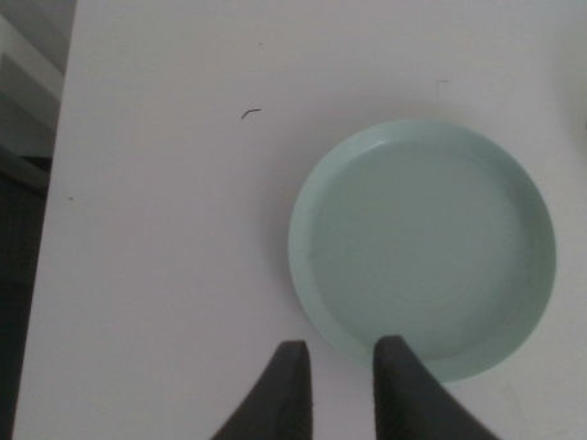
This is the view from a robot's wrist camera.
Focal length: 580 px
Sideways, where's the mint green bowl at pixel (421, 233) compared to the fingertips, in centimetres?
Right: 6.5 centimetres.
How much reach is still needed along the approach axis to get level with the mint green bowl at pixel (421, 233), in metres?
About 0.295 metres.
